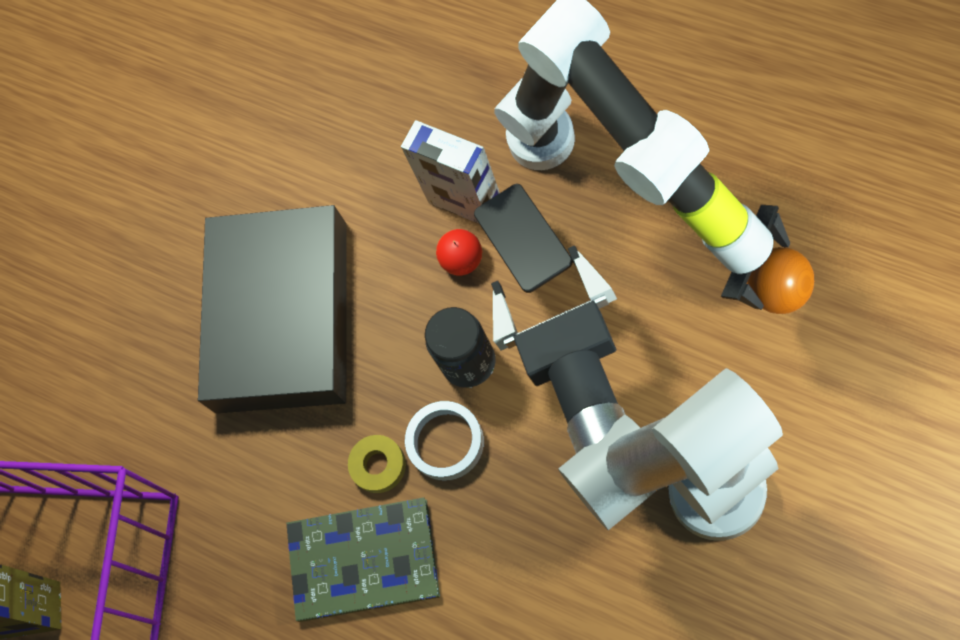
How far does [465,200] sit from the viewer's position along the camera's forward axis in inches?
67.01

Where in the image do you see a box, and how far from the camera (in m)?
(274, 310), 1.704 m

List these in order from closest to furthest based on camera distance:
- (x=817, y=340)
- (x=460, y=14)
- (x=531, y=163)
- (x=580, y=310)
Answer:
(x=580, y=310)
(x=817, y=340)
(x=531, y=163)
(x=460, y=14)

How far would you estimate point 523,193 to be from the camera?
1.66m

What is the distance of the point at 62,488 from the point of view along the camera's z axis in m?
1.69

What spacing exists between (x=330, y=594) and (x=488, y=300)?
1.405 feet

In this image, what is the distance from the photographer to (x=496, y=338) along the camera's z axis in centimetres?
156.7

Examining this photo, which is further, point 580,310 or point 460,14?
point 460,14

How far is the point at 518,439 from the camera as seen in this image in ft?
5.46

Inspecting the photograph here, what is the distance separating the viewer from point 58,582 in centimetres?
169.5

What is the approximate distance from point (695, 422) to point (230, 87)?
3.110 feet

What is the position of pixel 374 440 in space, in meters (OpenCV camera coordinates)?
(-0.135, 0.154, 1.674)

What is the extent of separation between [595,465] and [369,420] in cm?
39.0

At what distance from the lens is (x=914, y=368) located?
63.42 inches

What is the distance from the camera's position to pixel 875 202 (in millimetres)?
1687

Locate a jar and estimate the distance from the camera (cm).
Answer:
[459,347], 158.5 cm

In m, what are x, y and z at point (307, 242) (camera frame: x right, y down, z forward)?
(-0.227, -0.102, 1.728)

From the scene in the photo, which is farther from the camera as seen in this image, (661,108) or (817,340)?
(661,108)

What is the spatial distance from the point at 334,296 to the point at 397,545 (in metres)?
0.33
